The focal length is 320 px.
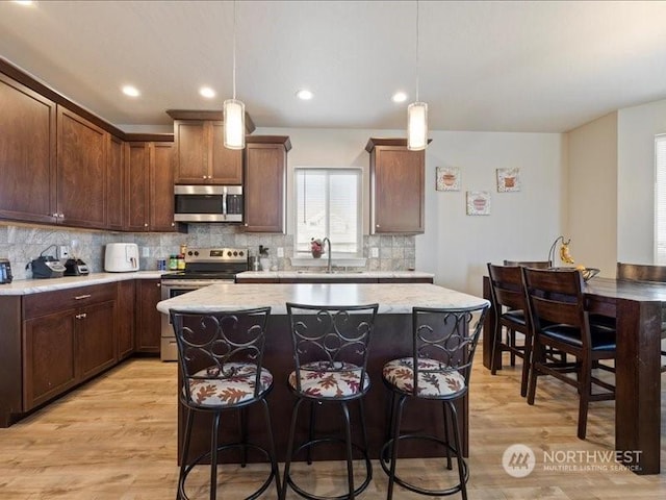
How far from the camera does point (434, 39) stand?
232 centimetres

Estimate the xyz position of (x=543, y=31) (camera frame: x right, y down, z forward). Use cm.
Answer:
(146, -151, 225)

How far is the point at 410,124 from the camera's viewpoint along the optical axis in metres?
1.97

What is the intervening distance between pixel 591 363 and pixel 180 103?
4.13 m

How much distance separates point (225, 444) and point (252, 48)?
266cm

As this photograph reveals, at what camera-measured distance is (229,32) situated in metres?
2.27

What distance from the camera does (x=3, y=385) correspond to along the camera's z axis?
7.04 feet

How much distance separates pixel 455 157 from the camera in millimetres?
4215

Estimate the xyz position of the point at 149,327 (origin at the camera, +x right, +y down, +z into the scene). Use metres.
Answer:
(-1.94, 0.82, 3.42)

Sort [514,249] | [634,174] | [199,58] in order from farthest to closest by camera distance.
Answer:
1. [514,249]
2. [634,174]
3. [199,58]

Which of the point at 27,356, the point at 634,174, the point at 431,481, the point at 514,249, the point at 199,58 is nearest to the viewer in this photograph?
the point at 431,481

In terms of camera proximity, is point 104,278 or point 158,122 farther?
point 158,122

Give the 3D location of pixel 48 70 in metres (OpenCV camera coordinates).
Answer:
(-2.41, -1.52, 2.75)

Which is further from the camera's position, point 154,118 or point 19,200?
point 154,118

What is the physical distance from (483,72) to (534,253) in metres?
2.54

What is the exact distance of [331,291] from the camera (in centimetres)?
206

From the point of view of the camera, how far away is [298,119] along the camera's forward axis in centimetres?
380

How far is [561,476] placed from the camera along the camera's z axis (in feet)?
5.61

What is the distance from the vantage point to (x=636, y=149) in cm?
349

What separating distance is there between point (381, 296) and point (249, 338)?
0.75m

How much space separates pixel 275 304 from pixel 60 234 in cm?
297

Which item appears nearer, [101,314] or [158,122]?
[101,314]

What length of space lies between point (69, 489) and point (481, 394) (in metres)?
2.71
